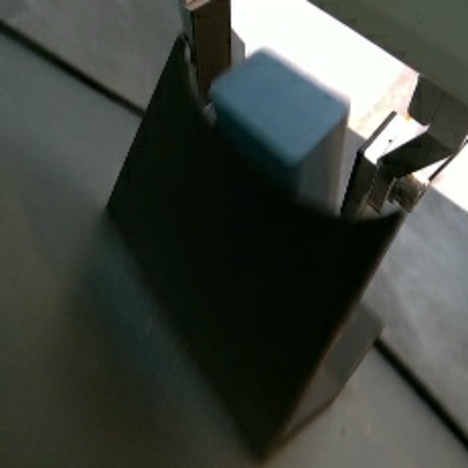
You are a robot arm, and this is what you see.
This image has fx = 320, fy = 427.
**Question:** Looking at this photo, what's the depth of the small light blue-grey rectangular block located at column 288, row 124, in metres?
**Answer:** The depth is 0.115 m.

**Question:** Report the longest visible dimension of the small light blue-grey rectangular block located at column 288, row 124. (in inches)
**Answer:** 2.2 in or so.

